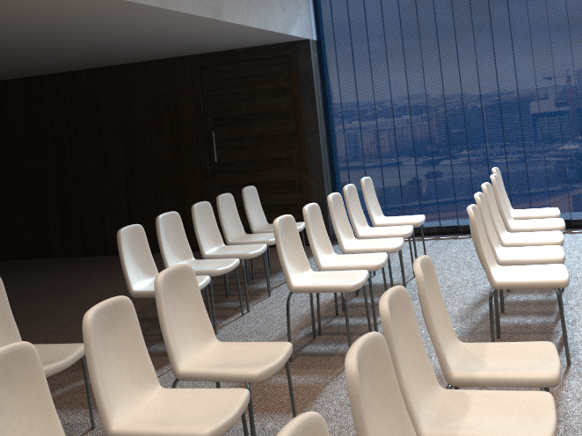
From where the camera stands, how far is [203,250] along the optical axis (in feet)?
21.9

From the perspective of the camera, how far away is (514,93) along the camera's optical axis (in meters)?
8.57

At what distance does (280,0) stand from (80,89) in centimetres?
340

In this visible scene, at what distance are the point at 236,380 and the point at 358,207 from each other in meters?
3.78

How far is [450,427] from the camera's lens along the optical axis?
2776 millimetres

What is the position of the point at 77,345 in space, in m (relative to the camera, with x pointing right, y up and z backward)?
(-1.13, -0.66, -4.26)

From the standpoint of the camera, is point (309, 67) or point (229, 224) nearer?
point (229, 224)

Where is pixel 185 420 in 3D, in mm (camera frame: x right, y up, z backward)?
(-404, -759, -3108)

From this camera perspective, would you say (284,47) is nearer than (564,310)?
No

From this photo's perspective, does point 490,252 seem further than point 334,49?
No

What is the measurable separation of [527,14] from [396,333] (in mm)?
6492

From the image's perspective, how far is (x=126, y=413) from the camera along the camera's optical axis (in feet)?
10.5

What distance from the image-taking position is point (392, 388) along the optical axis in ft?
8.15

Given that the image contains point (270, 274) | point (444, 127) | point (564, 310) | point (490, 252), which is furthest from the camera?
point (444, 127)

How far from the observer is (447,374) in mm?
3233

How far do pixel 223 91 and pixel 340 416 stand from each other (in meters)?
5.93

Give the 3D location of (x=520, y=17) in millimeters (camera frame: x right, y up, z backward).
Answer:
(2583, 2235, -8402)

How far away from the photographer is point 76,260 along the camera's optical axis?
33.3 ft

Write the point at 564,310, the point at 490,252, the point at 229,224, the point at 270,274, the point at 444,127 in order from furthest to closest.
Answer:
the point at 444,127 → the point at 270,274 → the point at 229,224 → the point at 564,310 → the point at 490,252

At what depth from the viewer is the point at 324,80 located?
9210 mm

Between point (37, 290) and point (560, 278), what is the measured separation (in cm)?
576

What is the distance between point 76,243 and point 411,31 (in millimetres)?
5181

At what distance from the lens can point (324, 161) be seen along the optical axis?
9263mm
